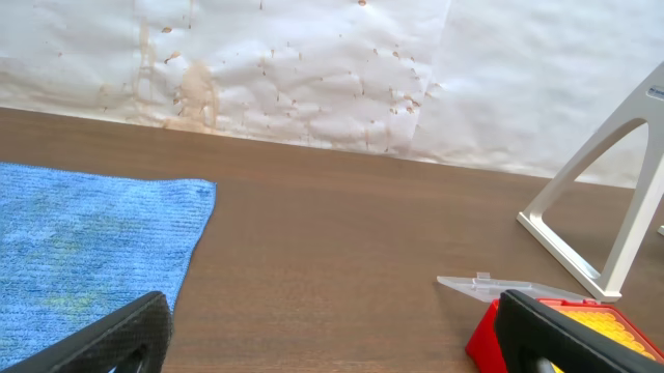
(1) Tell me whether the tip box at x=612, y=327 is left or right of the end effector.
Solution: right
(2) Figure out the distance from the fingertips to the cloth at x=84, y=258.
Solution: 30.3 centimetres
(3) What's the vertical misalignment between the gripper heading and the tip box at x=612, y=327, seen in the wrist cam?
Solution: 14.9 centimetres down
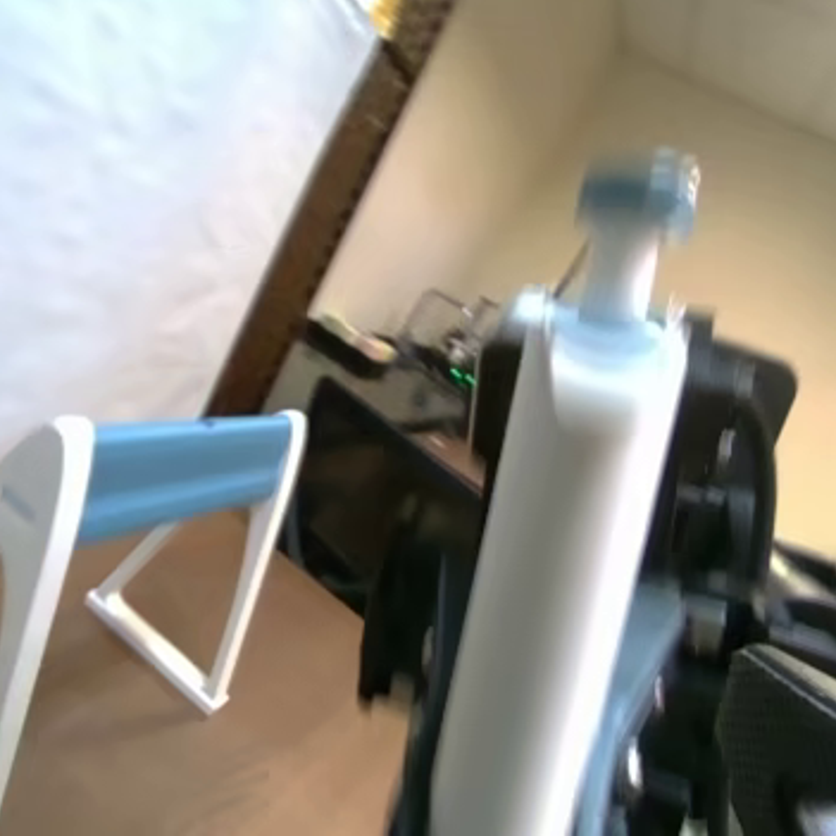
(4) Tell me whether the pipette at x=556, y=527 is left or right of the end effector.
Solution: right
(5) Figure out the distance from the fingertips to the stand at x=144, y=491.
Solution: 41.4 centimetres
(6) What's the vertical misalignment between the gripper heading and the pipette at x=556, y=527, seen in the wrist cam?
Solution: 0.3 centimetres up
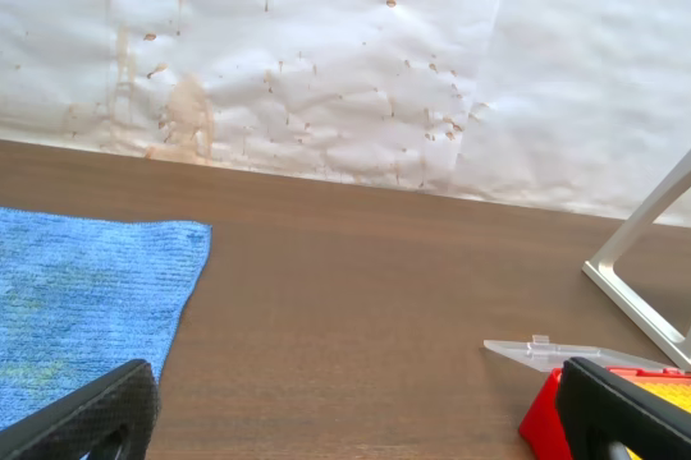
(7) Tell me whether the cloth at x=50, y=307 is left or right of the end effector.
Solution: left
